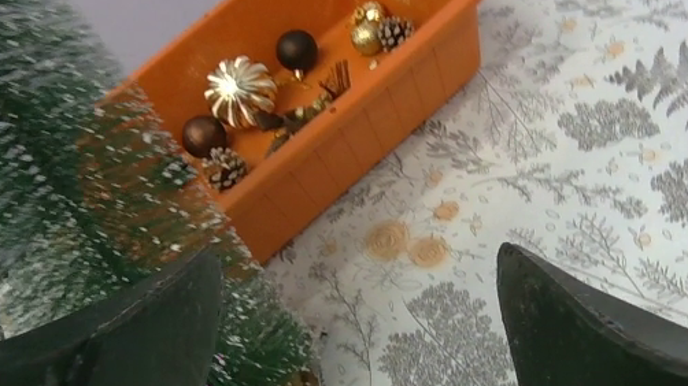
Does the pine cone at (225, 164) fail to be nearer the lens than the tree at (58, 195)?
Yes.
If a cord tied at the lens exactly reached the dark ball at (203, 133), would it be too short for the tree?
No.
If only the right half of the picture were kept, would the pine cone be cropped out?
Yes.
